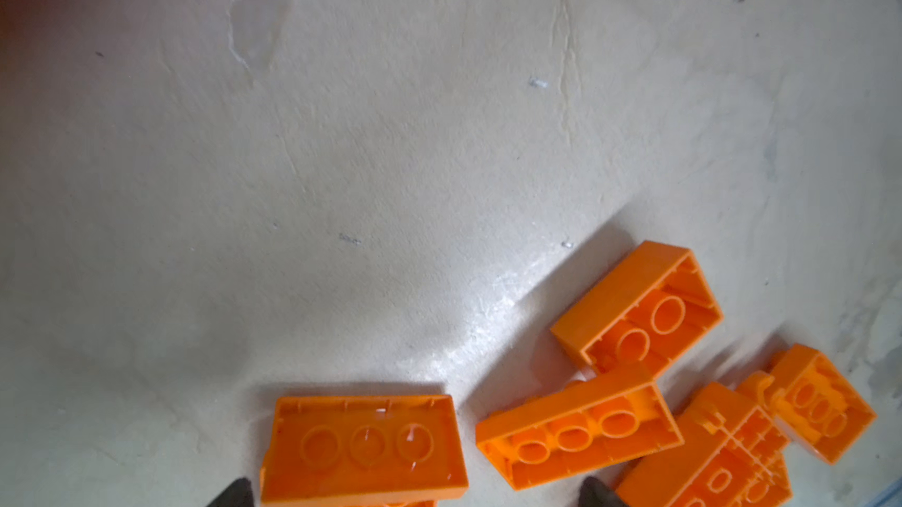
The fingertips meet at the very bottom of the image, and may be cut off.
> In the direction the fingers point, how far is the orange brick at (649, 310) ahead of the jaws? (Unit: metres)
Around 0.044 m
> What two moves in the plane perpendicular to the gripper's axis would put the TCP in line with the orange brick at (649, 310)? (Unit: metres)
Right by 0.083 m, up by 0.027 m
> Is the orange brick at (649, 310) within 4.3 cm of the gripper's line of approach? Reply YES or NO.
NO
